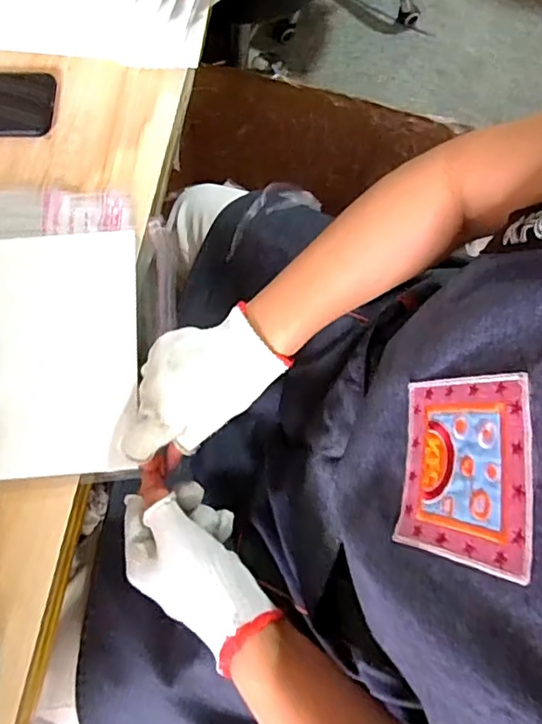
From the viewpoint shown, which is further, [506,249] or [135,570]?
[135,570]

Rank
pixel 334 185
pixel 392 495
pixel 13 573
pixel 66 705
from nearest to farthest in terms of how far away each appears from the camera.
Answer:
pixel 392 495, pixel 13 573, pixel 66 705, pixel 334 185

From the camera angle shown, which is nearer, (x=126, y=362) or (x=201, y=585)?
(x=201, y=585)

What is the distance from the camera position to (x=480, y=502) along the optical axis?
0.26 metres

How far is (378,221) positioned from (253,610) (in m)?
0.27

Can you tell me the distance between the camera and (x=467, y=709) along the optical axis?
24.7 centimetres

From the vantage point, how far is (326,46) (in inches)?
57.67

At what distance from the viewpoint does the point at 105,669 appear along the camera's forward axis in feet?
1.68

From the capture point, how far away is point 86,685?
0.52 m

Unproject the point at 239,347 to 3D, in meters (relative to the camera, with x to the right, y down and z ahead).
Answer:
(-0.025, -0.014, 0.426)

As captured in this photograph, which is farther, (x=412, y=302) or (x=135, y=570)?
(x=412, y=302)

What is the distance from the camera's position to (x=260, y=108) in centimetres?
99.8

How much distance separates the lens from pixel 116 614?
0.52 metres

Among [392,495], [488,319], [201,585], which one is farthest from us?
[201,585]

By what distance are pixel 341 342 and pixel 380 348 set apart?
2.63 inches

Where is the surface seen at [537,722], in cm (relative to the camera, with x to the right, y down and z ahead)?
(8.7, 11.5, 22.0)

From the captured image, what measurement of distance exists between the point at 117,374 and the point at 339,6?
4.974 feet

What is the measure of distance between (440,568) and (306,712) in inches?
6.15

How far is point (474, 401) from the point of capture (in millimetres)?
276

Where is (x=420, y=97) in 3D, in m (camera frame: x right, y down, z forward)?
(0.450, -0.792, 1.525)

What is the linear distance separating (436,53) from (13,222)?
59.23 inches

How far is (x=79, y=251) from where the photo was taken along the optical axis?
47.9 centimetres

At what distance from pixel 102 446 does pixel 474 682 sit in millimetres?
307
